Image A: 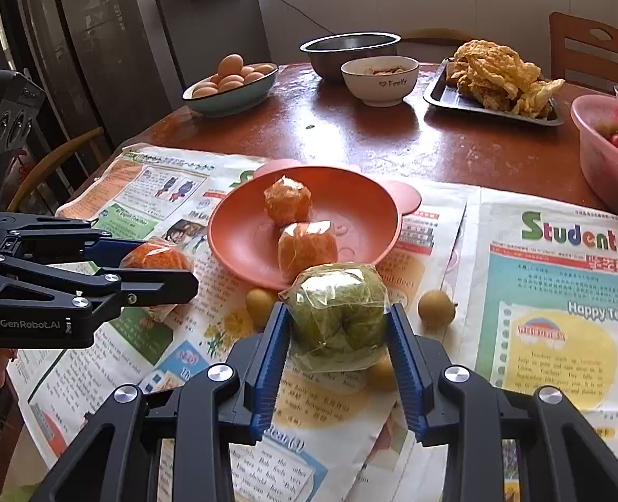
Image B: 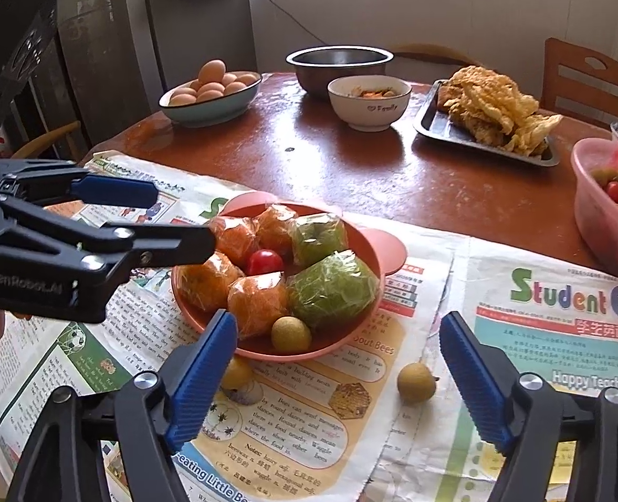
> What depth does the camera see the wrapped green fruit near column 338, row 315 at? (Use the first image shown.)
From the lens, the wrapped green fruit near column 338, row 315 is about 10.3 centimetres away.
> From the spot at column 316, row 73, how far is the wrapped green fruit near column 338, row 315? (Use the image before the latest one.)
Between the spot at column 316, row 73 and the wrapped green fruit near column 338, row 315, the distance is 56.7 centimetres.
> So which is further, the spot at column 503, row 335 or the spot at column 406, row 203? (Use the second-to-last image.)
Comparing the spot at column 503, row 335 with the spot at column 406, row 203, the object at greater depth is the spot at column 406, row 203.
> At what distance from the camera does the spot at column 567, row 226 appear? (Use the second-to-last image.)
The distance from the camera to the spot at column 567, row 226 is 20.1 centimetres.
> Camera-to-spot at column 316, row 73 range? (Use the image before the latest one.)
From where the picture was taken, the spot at column 316, row 73 is about 54.4 centimetres away.
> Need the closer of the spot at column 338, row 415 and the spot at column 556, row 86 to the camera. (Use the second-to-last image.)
Of the spot at column 338, row 415 and the spot at column 556, row 86, the camera is closer to the spot at column 338, row 415.
